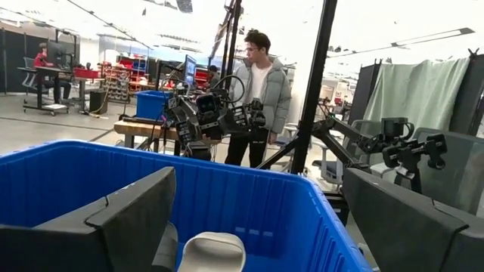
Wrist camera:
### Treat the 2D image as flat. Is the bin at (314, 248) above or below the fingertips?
Below

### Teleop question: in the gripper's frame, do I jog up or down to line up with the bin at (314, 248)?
Down

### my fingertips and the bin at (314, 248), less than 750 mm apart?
Yes

